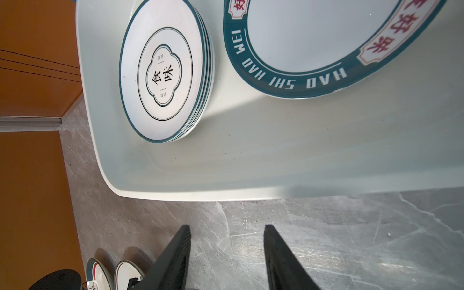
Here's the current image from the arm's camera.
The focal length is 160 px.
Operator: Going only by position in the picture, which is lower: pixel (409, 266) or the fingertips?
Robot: In the picture, pixel (409, 266) appears lower than the fingertips.
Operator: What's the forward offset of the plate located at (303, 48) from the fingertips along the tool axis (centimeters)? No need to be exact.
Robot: Looks like 12 centimeters.
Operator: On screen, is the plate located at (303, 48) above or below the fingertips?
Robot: The plate located at (303, 48) appears above the fingertips in the 2D image.
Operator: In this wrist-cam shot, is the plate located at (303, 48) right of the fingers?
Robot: yes
